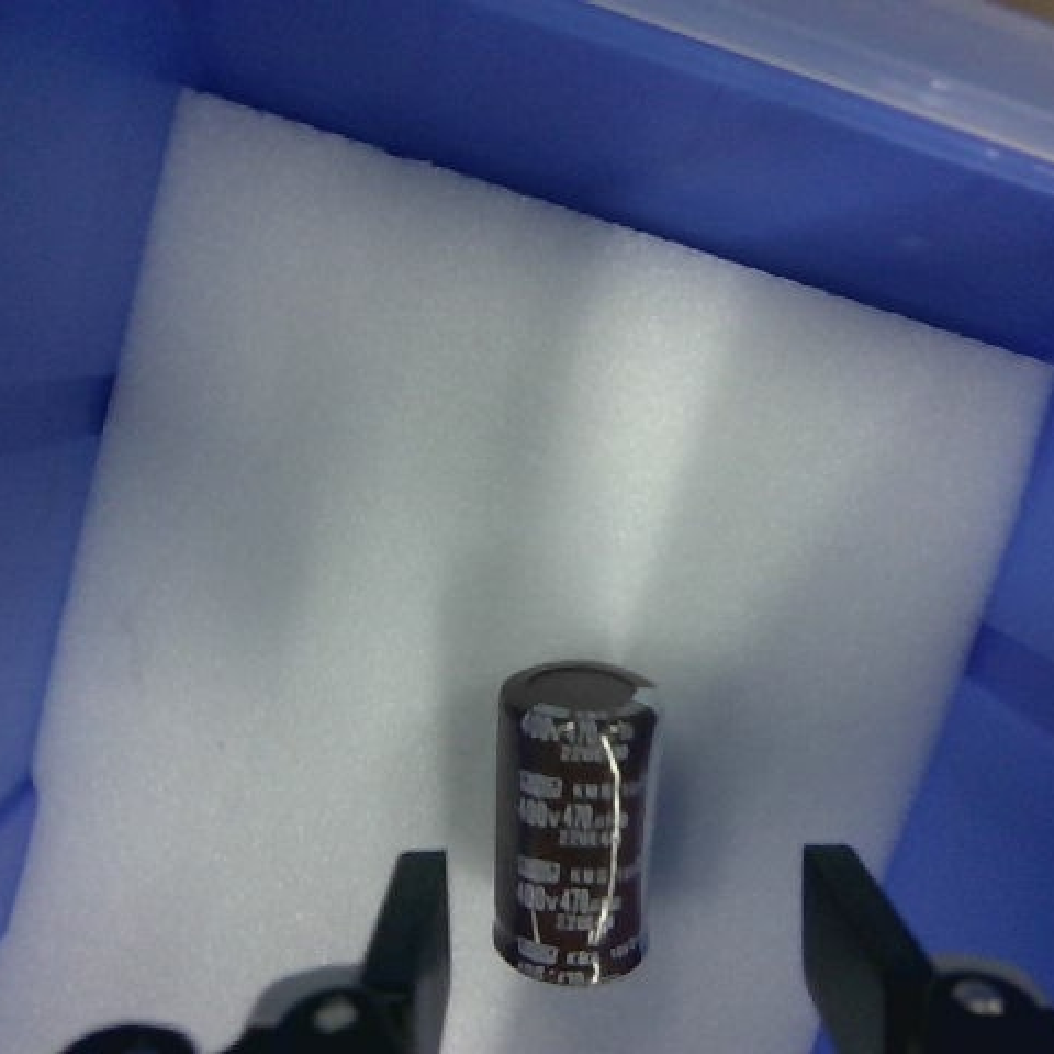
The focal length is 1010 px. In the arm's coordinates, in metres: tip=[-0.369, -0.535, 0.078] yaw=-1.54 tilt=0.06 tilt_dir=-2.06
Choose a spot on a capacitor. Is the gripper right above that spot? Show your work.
Capacitor: at (578, 723)
Spot straight below the gripper: (601, 812)
Gap right in the picture ~ -0.003 m
Gap up in the picture ~ 0.017 m
Picture right, in the arm's axes = (cos(yaw), sin(yaw)) = (cos(-1.54), sin(-1.54)) = (0.031, -1.000)
Picture up, in the arm's axes = (-sin(yaw), cos(yaw)) = (1.000, 0.031)
Move = gap right * picture right + gap up * picture up = -0.003 * (0.031, -1.000) + 0.017 * (1.000, 0.031) = (0.017, 0.004) m
Goal = tip + move = (-0.369, -0.535) + (0.017, 0.004) = (-0.352, -0.531) m
Length of the move = sqrt(0.017**2 + 0.004**2) = 0.017 m
Lined up (within 0.02 m)? 0.017 < 0.02, so yes
